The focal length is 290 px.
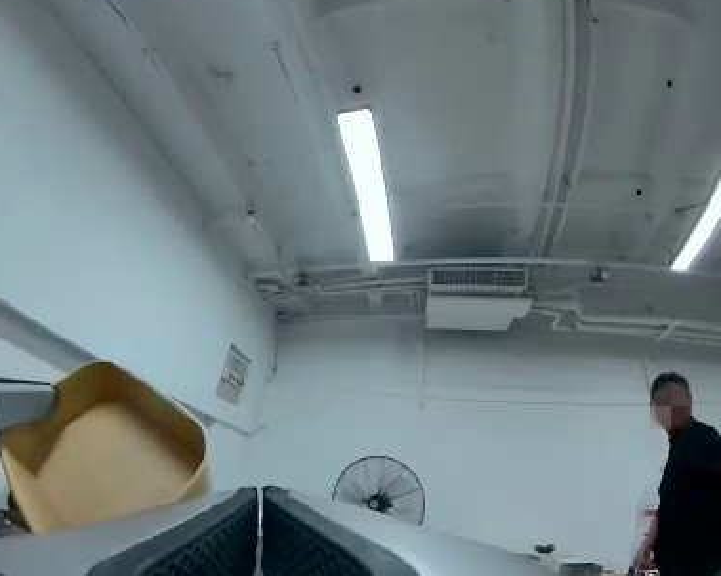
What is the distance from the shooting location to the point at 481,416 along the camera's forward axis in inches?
107.94

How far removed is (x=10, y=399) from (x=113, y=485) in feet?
0.328

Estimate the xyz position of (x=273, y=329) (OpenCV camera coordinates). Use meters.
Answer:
(-1.067, 0.502, 3.456)

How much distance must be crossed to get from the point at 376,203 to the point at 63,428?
1966mm

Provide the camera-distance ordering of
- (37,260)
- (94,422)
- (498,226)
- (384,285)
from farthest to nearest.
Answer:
(384,285), (498,226), (37,260), (94,422)

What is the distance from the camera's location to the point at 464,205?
243.9 centimetres

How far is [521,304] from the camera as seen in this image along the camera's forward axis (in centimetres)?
268.9

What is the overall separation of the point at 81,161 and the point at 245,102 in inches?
46.92

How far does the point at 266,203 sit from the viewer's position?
8.275 feet

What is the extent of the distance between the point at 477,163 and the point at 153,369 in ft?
9.532

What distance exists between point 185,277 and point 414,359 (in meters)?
2.456

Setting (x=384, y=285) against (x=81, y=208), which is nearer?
(x=81, y=208)

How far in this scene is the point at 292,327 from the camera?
11.909 feet

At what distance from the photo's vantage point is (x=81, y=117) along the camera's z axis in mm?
1116

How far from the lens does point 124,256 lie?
1.444 m

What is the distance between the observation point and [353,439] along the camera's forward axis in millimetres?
2727

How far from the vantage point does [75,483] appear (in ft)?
0.343

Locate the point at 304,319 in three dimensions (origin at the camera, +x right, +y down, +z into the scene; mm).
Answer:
(-712, 399, 3666)

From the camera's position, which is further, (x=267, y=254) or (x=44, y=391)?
(x=267, y=254)

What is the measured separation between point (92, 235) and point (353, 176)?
5.344 feet

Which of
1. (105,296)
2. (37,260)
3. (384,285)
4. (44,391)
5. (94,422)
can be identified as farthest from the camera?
(384,285)

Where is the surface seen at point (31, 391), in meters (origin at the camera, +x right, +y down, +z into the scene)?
(-0.230, 0.067, 0.107)

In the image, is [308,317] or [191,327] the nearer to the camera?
[191,327]
